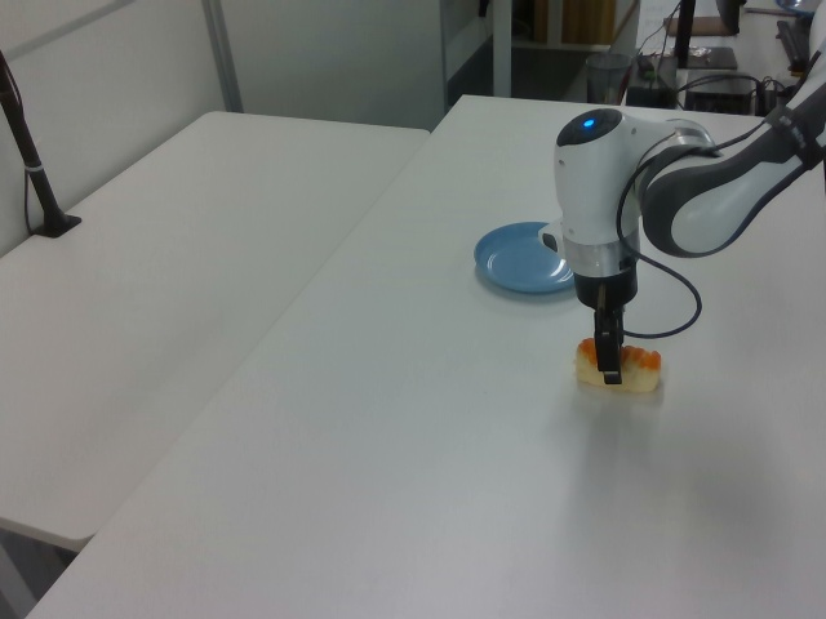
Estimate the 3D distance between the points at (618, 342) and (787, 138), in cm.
32.8
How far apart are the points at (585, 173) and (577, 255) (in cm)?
11.2
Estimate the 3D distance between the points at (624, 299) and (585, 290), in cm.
4.7
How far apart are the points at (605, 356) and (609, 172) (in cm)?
23.7
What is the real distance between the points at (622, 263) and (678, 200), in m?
0.15
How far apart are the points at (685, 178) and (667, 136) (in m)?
0.09
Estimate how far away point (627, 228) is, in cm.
88.3
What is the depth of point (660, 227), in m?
0.79
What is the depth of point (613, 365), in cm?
96.4
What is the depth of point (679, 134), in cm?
83.5
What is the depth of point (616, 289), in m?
0.93
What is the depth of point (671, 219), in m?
0.77
